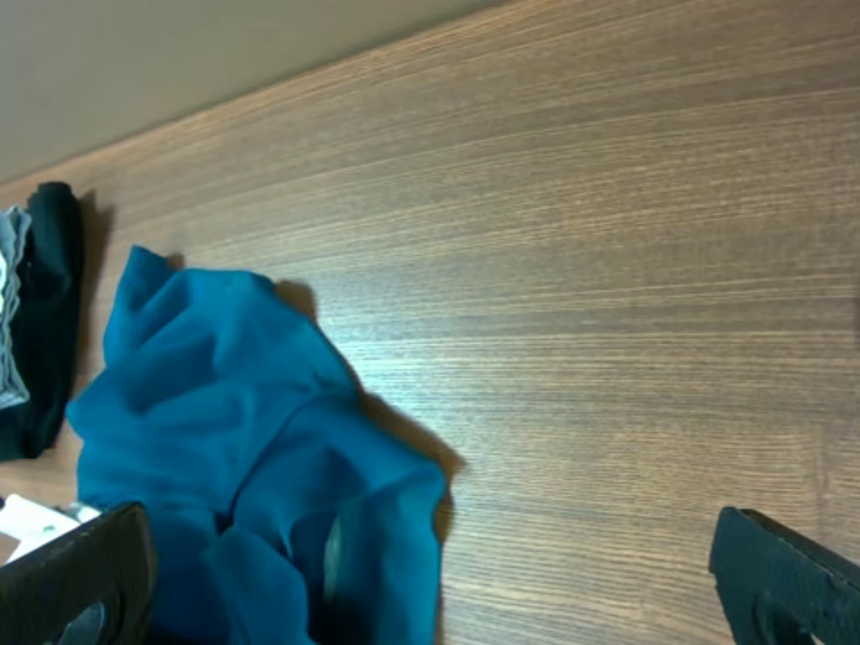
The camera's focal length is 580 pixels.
Q1. What is the forward (approach-axis) distance from the jaw tips to the blue garment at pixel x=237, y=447? Answer in centimetres.
A1. 25.5

Q2. Is the blue garment leftward or rightward of the gripper?
A2. left

